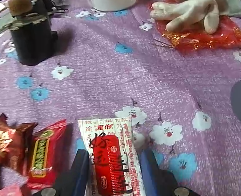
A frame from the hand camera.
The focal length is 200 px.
Query: Depth estimate for the white-and-red sachet at 113,169, please. (Unit: cm) Round it. Answer in JSON.
Result: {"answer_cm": 11}
Query: Depth estimate for the spot at 232,177, please. (Unit: cm) Round it. Answer in JSON.
Result: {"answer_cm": 13}
Query: Depth estimate for the spot at 76,99, please. (Unit: cm) Round it. Answer in JSON.
Result: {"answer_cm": 20}
Query: Depth estimate for the spot at 126,74, please. (Unit: cm) Round it. Answer in JSON.
Result: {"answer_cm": 20}
Query: Depth estimate for the spot at 196,52, please. (Unit: cm) Round it. Answer in JSON.
Result: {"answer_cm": 22}
